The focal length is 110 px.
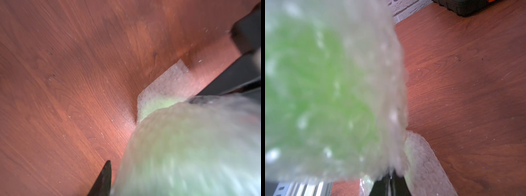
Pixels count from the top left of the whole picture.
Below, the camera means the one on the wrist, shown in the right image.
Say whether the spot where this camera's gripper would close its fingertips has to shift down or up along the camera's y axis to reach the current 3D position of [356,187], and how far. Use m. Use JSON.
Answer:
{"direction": "down", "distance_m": 0.067}

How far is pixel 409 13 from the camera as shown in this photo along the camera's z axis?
0.49 meters

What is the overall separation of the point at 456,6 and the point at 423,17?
11.2 centimetres

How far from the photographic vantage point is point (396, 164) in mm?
79

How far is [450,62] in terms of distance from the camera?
8.01 inches

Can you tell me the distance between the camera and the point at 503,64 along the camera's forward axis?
161mm

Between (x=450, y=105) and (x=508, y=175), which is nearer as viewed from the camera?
(x=508, y=175)

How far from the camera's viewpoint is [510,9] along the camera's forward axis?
212mm

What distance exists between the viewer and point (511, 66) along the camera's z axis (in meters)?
0.15

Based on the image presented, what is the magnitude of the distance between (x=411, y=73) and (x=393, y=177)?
0.19m

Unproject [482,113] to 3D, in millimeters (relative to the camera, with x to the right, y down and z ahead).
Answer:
(106, 17, 138)

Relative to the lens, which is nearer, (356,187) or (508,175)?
(508,175)

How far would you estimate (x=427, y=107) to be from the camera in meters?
0.17

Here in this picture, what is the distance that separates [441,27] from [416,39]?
0.213 feet

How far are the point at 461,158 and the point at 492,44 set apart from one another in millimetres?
179

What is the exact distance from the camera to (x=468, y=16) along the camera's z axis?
255 mm

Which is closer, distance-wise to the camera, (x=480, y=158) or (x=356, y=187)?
(x=480, y=158)

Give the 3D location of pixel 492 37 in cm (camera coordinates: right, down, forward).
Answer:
(16.6, -9.6, 19.4)

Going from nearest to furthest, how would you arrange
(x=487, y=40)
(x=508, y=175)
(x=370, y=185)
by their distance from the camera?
(x=370, y=185) → (x=508, y=175) → (x=487, y=40)

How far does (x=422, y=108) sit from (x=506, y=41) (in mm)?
164

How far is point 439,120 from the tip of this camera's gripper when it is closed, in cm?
8.8

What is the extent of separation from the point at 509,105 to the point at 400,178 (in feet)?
0.48

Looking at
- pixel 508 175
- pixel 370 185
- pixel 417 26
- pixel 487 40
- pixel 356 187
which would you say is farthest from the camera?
pixel 417 26

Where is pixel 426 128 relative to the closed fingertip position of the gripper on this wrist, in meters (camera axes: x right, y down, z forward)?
(0.042, -0.009, 0.061)

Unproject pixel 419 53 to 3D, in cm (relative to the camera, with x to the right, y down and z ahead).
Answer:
(5.6, -9.7, 25.8)

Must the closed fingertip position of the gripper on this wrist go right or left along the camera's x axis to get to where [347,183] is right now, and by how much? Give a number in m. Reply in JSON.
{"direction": "left", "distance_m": 0.072}

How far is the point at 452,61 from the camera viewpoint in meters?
0.20
